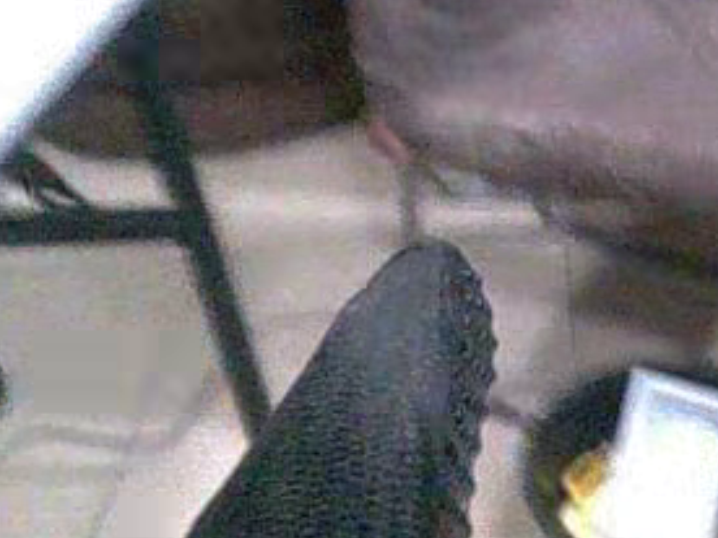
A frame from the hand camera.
the surface at x=92, y=24 or the surface at x=630, y=526 nearer to camera
Reply in plain English.
=> Pretty sure it's the surface at x=92, y=24.
Is the surface at x=459, y=463 more than 10 cm from where the picture was taken? Write 1 for yes and 0 for no.
=> 0
Find the depth of the surface at x=453, y=74. (in cm) Reply in plain English.
=> Maybe 105.4 cm.
Range to the surface at x=672, y=167, in cm? Reply in plain English.
=> Approximately 88.6 cm.
Can you tell me which is farther away, the surface at x=680, y=385 or the surface at x=448, y=443? Reply in plain English.
=> Farther: the surface at x=680, y=385
